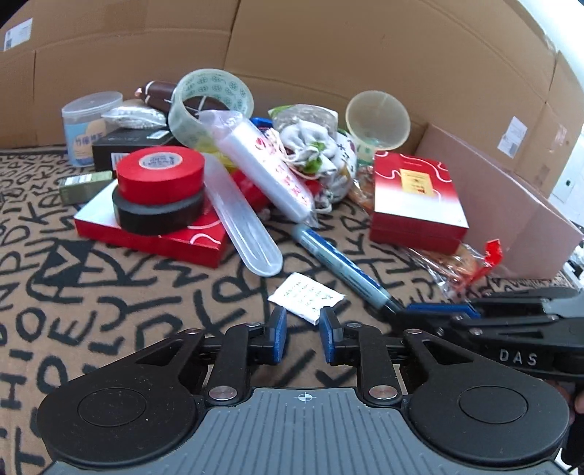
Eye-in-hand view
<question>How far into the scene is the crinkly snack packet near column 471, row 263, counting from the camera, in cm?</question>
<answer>26.8 centimetres</answer>
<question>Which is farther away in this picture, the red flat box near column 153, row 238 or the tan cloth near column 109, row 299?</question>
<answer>the red flat box</answer>
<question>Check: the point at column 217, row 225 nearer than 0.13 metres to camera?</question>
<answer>nope</answer>
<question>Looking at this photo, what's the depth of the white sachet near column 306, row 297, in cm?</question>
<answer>19.0 centimetres</answer>
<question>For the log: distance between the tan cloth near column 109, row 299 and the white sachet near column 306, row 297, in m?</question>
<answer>0.137 metres</answer>
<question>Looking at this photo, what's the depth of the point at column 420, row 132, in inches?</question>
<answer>16.7 inches</answer>
